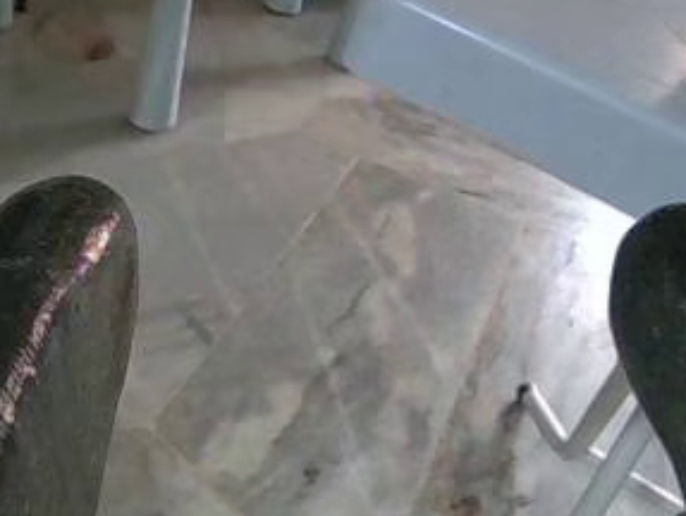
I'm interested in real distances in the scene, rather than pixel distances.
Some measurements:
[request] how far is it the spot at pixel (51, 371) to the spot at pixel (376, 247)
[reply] 141.3 cm
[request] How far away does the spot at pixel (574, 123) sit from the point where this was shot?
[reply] 37.6 cm
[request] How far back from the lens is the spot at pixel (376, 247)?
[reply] 148.3 cm
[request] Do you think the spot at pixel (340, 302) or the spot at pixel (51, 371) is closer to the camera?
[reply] the spot at pixel (51, 371)
